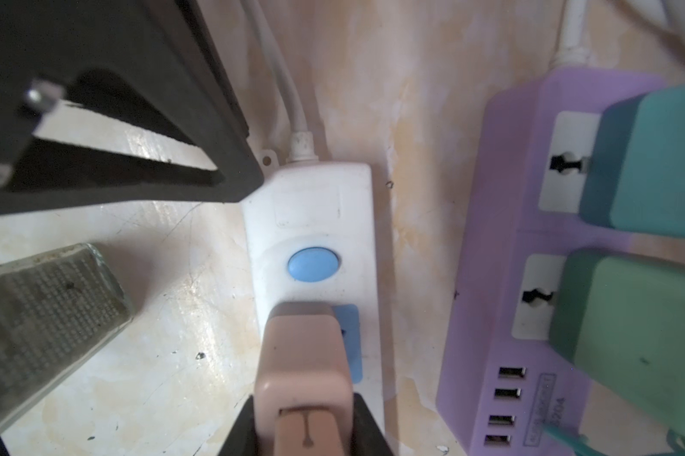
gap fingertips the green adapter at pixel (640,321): 10.6 cm
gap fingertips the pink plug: 2.7 cm
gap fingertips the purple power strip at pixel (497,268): 9.4 cm
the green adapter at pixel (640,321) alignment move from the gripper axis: right: 10.2 cm, then up: 2.9 cm
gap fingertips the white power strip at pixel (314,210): 6.5 cm
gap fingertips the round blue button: 4.6 cm
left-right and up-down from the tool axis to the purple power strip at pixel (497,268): right: 8.1 cm, then up: 2.6 cm
